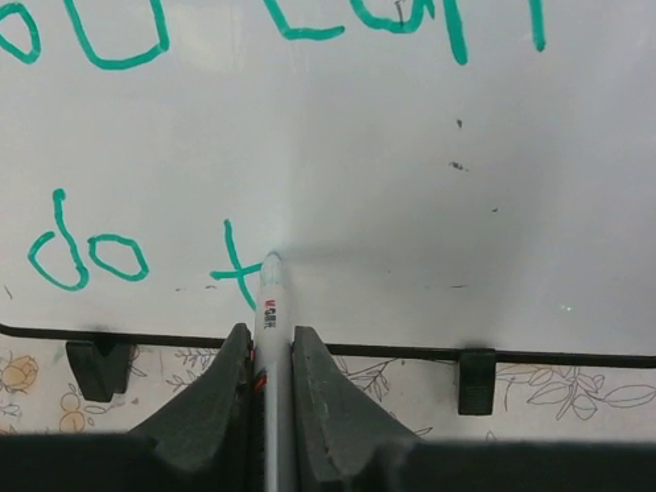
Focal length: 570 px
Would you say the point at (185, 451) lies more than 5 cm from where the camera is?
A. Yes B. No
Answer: A. Yes
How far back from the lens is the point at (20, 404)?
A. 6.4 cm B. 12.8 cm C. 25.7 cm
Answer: C. 25.7 cm
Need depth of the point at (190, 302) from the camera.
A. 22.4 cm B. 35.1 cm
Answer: A. 22.4 cm
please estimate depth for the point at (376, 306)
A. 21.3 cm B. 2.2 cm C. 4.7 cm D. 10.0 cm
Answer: A. 21.3 cm
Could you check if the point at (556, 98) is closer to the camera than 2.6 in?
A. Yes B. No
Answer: B. No
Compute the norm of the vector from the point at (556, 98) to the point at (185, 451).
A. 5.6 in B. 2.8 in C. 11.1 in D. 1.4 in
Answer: A. 5.6 in
